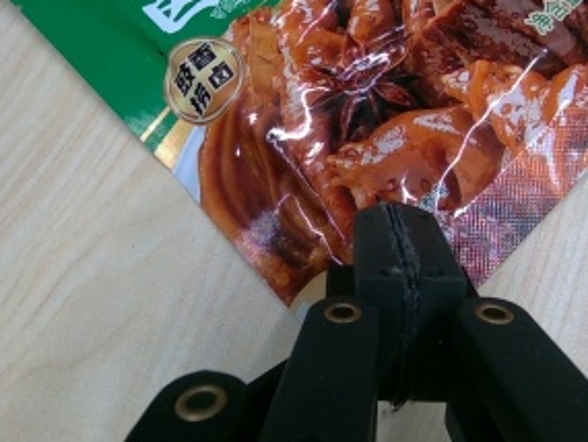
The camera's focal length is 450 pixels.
1. How far does the camera sit from the surface at [236, 186]?
11.9 cm
2. How far does the camera sit from the surface at [366, 9]?
12.5 cm
3. How far does the camera sit from the surface at [170, 60]?
13.3 cm
4. How far does the camera sit from the surface at [246, 222]?
11.6 cm
5. How far does the camera sit from the surface at [407, 434]?
9.7 cm
6. How far does the camera sit from the surface at [562, 424]?
4.6 cm
7. The surface at [320, 13] is how far from the camera?
12.7 cm
